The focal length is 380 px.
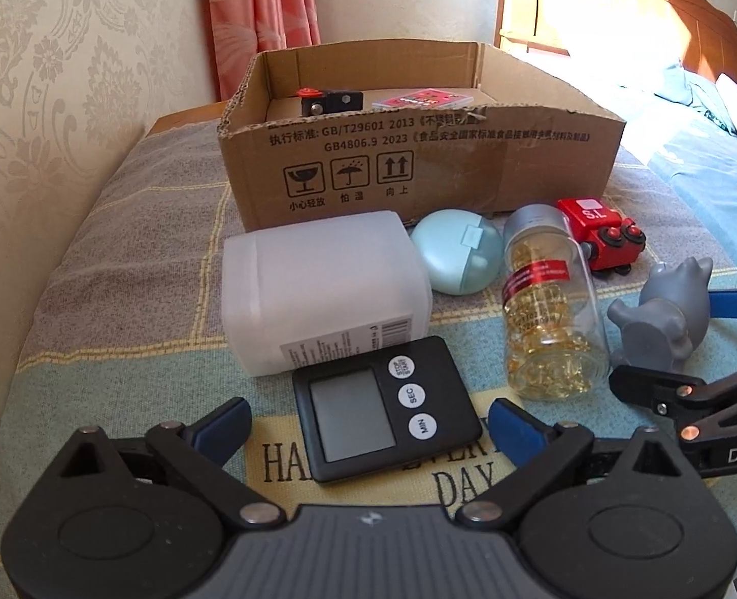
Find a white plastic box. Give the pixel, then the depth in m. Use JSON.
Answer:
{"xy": [319, 288], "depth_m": 0.144}

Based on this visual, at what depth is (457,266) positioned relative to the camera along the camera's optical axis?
18.0 cm

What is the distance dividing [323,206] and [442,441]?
0.136 meters

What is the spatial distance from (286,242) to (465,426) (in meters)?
0.106

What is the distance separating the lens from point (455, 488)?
130 millimetres

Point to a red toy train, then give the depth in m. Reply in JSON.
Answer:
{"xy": [601, 235], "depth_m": 0.187}

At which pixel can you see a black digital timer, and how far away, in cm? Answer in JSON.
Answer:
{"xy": [385, 407], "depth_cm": 14.7}

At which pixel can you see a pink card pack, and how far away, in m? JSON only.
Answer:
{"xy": [423, 98], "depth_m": 0.313}

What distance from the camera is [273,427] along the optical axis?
0.491 feet

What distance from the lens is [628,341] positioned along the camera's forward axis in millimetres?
144

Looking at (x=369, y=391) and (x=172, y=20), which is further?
(x=172, y=20)

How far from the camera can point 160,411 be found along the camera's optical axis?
0.152m

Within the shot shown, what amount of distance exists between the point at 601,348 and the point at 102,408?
0.753 feet

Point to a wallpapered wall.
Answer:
(71,73)

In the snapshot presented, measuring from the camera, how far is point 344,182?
19.5cm

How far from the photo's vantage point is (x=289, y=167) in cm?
18.0

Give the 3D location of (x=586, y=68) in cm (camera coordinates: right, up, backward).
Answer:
(76.3, 82.1, -98.3)

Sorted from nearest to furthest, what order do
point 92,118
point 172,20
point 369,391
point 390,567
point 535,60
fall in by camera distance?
point 390,567
point 369,391
point 92,118
point 172,20
point 535,60

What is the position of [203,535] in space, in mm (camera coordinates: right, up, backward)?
(-27, -39, -49)

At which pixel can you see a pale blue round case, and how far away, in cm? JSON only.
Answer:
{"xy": [456, 258], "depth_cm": 18.2}

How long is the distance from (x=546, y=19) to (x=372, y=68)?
45.98 inches

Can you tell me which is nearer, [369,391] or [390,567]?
[390,567]

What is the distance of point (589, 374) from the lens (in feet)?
0.448
